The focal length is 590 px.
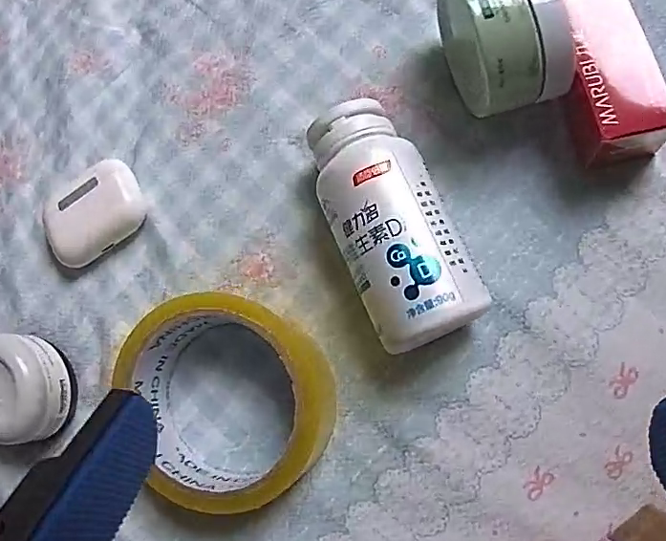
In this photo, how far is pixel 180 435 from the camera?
0.900ft

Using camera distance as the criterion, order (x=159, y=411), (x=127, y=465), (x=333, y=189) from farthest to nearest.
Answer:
(x=159, y=411), (x=333, y=189), (x=127, y=465)

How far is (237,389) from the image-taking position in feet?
0.898

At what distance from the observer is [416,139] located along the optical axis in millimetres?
277

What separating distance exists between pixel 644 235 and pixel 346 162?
14.4 cm

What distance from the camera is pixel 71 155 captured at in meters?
0.308

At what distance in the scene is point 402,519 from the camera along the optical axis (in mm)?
251

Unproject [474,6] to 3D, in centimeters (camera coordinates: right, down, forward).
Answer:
(5.6, -10.7, 21.7)

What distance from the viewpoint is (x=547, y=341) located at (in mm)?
250

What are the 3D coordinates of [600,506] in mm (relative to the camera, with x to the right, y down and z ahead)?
(120, 111, 235)

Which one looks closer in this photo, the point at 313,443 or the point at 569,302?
the point at 313,443

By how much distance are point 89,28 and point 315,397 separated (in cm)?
26.3

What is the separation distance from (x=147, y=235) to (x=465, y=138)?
0.551 feet

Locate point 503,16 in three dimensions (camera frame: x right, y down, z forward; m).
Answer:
(0.068, -0.103, 0.215)

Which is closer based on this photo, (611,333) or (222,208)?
(611,333)

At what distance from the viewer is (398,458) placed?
25.6 cm

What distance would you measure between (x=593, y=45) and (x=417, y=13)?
3.90 inches

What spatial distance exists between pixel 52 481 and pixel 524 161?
24.3cm

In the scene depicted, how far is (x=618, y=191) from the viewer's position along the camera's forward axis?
0.835 feet

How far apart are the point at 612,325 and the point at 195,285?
0.656 ft

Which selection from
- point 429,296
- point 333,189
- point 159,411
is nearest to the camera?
point 429,296

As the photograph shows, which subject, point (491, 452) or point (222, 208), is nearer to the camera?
point (491, 452)

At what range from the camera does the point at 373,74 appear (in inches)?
11.26
